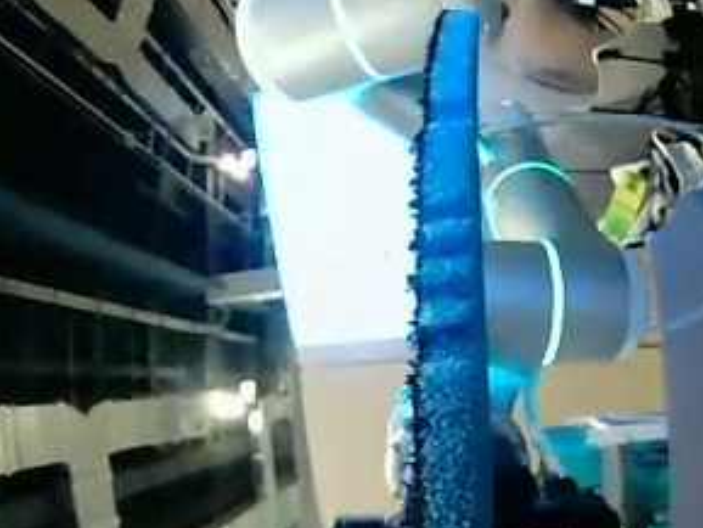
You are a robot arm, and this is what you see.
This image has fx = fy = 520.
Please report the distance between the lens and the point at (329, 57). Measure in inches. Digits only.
13.5
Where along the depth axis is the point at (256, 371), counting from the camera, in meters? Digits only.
6.817
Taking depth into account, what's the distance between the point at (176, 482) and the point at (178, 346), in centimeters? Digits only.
150.3
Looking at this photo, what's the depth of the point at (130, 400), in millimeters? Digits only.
4807
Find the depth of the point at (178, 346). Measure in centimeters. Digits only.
565.3
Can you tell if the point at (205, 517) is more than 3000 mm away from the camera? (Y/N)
Y
